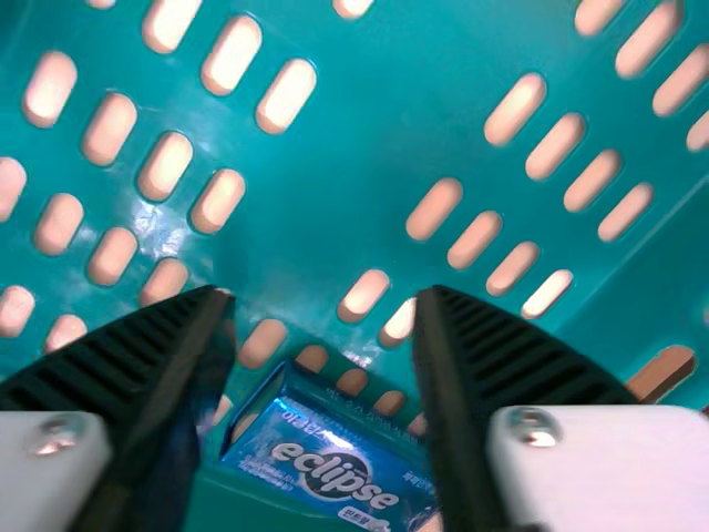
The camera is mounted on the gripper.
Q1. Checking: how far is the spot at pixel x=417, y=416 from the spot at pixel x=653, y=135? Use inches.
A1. 5.0in

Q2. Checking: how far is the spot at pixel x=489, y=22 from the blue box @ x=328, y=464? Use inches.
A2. 5.8in

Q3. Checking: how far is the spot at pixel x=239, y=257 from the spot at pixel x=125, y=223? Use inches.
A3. 1.4in

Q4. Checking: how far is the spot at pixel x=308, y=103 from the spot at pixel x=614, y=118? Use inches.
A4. 3.7in

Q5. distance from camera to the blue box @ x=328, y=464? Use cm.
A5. 14.6cm

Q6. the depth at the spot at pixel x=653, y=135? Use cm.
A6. 13.6cm

